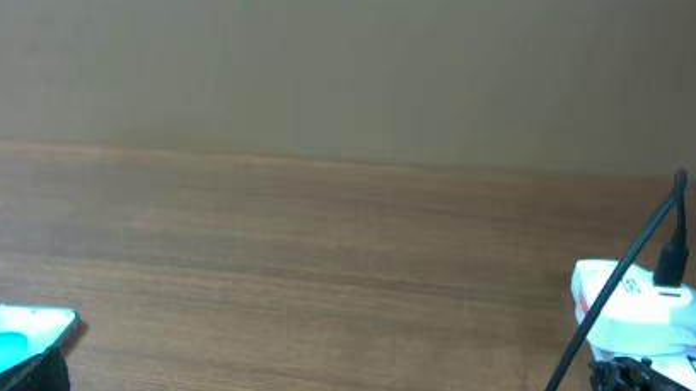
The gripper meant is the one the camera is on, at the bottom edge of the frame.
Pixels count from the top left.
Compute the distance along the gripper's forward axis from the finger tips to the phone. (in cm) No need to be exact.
22 cm.
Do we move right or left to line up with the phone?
Left.
